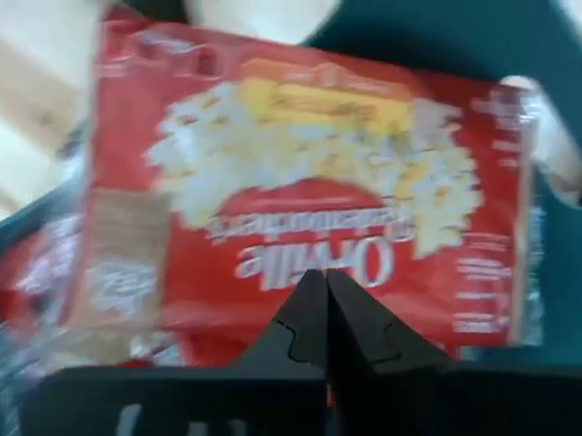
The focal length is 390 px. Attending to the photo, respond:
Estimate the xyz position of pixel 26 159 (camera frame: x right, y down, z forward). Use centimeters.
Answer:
(-16.2, -3.6, 23.2)

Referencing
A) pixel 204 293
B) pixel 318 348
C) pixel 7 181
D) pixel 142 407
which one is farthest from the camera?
pixel 7 181

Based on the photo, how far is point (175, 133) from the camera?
12.3 centimetres

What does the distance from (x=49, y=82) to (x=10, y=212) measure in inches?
3.27

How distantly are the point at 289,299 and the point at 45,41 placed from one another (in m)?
0.248

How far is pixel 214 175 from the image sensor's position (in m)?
0.125

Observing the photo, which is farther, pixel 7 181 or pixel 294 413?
pixel 7 181

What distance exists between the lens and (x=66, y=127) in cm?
23.5

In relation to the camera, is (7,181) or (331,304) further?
(7,181)

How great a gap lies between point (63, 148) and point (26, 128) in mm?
26

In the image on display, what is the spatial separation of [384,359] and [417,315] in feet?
0.290

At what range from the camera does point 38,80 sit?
0.767ft

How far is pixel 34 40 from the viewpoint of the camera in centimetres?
23.4

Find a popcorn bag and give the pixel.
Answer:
[301,200]

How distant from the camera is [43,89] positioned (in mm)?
234

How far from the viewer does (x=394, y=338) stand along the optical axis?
0.067 meters

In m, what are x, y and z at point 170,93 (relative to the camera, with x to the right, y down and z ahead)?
(-0.038, -0.039, 0.122)

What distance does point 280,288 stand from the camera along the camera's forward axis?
0.430 feet
